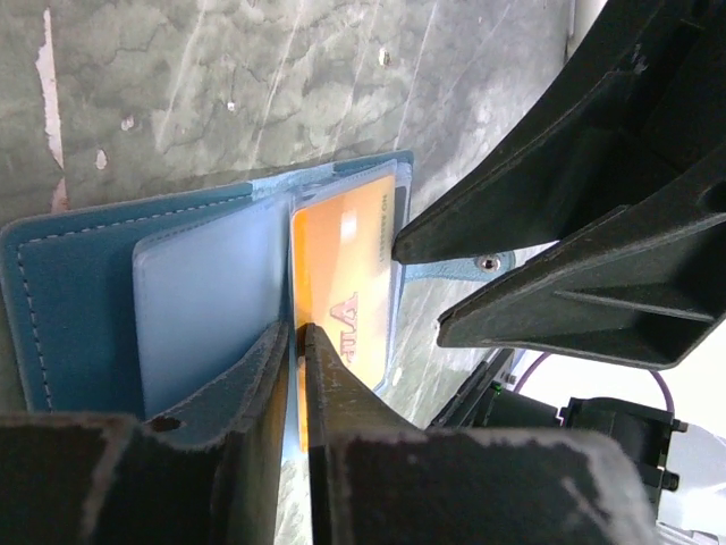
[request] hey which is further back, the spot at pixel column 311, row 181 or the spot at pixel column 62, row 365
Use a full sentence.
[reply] Of the spot at pixel column 311, row 181 and the spot at pixel column 62, row 365, the one farther from the camera is the spot at pixel column 311, row 181.
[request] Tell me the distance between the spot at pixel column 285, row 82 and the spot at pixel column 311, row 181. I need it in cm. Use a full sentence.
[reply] Between the spot at pixel column 285, row 82 and the spot at pixel column 311, row 181, the distance is 3.0cm.
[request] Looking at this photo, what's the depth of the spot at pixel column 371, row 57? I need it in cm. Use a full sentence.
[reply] The range from the camera to the spot at pixel column 371, row 57 is 16.3cm.
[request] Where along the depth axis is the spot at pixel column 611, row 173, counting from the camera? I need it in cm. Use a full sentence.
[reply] The image puts the spot at pixel column 611, row 173 at a depth of 18.7cm.
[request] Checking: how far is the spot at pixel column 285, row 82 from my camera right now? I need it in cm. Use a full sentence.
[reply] The camera is separated from the spot at pixel column 285, row 82 by 12.9cm.
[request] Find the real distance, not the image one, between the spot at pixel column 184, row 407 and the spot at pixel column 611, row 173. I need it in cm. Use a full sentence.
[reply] The segment joining the spot at pixel column 184, row 407 and the spot at pixel column 611, row 173 has a length of 17.1cm.
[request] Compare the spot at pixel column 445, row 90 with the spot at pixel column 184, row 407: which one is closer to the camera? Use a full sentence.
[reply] Of the spot at pixel column 445, row 90 and the spot at pixel column 184, row 407, the camera is closer to the spot at pixel column 184, row 407.
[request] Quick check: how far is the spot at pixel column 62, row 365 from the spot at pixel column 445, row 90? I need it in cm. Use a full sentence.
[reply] The direct distance between the spot at pixel column 62, row 365 and the spot at pixel column 445, row 90 works out to 19.4cm.
